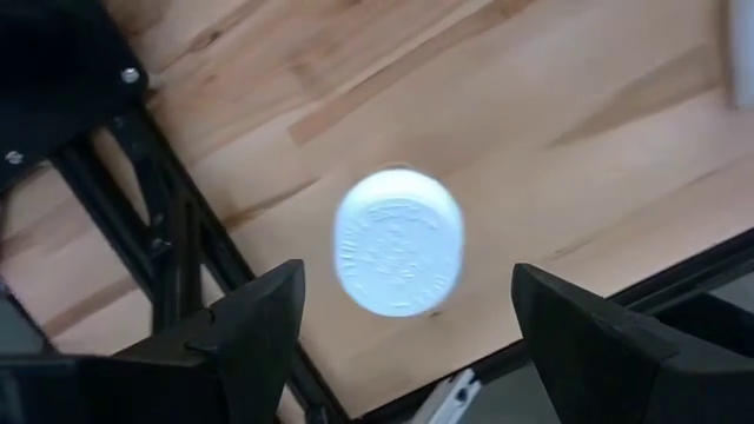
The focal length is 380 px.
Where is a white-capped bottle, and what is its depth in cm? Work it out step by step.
Location: (398, 243)
Edge pixels: (333, 243), (463, 243)
Size in the image = 463 − 333 = 130 px
Real size ≈ 5.2 cm
Depth = focal length × real size / size in the image = 380 × 5.2 / 130 = 15.2 cm
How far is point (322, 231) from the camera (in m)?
0.290
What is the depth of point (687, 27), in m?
0.247
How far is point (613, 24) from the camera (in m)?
0.250
